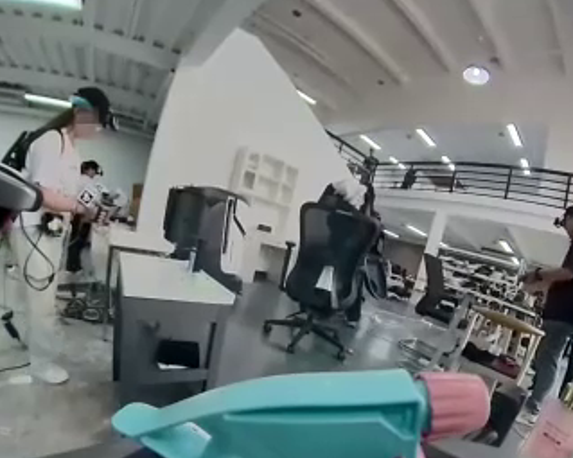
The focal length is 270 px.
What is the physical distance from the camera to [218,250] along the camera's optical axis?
2.780m

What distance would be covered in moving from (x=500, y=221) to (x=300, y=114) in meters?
4.481

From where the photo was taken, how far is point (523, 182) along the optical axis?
5076mm

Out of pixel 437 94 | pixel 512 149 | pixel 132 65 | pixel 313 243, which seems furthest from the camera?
pixel 437 94

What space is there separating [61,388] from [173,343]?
32.37 inches

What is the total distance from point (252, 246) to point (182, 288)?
10.472ft

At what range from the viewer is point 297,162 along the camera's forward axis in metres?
4.697

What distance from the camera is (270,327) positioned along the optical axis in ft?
6.893

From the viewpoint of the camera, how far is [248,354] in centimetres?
161.0

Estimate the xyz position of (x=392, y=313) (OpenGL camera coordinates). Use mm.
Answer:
(1746, -1319, -4140)

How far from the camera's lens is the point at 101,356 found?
158.1cm

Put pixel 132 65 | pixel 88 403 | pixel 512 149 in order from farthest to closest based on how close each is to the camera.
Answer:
pixel 512 149
pixel 132 65
pixel 88 403

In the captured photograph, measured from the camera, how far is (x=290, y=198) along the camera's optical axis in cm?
467.3

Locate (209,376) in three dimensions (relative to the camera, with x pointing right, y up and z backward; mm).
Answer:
(-335, -611, -1020)

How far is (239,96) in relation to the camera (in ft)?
12.682

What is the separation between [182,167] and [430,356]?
3.488m

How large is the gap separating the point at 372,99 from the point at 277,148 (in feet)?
16.001

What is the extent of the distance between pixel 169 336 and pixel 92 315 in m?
1.417

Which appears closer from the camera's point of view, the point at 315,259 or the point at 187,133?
the point at 315,259

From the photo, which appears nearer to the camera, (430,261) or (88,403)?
(88,403)

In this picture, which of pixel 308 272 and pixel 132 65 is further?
pixel 132 65

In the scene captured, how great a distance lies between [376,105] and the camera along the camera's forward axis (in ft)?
25.075

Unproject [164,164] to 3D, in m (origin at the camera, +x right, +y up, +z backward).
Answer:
(-1.356, 0.769, -3.017)
